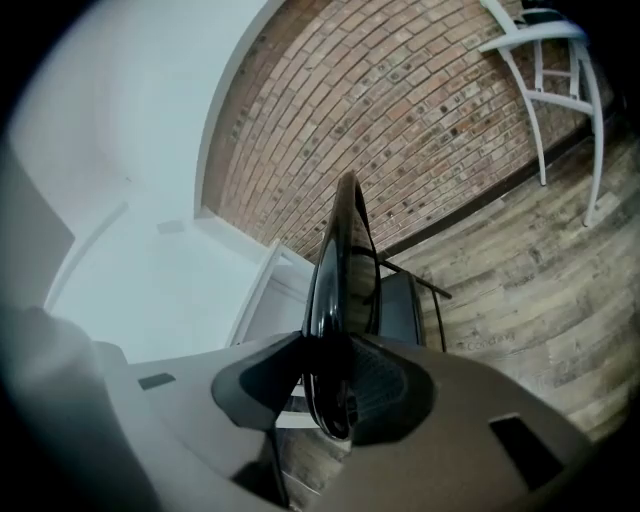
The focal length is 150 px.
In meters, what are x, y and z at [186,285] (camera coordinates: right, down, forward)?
(-0.961, 0.192, 0.839)

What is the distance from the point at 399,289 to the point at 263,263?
636 millimetres

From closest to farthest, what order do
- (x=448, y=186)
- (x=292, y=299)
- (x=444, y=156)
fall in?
(x=444, y=156) < (x=448, y=186) < (x=292, y=299)

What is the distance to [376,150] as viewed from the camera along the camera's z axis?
1.924ft

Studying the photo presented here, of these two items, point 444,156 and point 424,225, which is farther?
point 424,225

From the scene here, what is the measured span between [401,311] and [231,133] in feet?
3.665

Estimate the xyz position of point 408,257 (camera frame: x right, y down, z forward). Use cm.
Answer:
(56.3, -0.4, 92.5)

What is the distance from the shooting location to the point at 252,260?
118.3 centimetres

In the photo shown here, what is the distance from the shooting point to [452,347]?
0.462 meters

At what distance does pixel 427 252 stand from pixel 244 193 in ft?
4.019

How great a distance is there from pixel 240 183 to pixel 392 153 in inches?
34.96

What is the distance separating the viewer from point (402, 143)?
1.748 feet

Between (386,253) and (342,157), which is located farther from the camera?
(386,253)

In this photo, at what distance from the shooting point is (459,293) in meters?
0.557

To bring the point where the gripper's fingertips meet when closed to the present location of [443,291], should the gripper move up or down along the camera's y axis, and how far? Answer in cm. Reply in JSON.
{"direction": "down", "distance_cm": 10.8}

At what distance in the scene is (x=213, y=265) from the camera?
99.7 cm

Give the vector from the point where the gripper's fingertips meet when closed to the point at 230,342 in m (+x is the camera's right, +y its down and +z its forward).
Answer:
(-0.377, 0.296, 0.414)

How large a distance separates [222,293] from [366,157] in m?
1.252

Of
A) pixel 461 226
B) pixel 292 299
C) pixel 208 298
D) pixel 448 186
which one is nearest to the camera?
pixel 448 186

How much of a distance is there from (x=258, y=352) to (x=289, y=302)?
135.1 centimetres

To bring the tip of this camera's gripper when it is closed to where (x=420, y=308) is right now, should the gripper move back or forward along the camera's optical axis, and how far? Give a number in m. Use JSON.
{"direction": "forward", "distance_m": 0.271}

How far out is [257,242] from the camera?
1.252 m

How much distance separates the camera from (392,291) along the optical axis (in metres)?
0.464

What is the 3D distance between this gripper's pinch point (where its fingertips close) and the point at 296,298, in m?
1.349

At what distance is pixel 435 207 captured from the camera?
715mm

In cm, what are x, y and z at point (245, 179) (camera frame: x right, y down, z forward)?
(-48.3, -48.8, 81.5)

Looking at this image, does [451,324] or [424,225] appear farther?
[424,225]
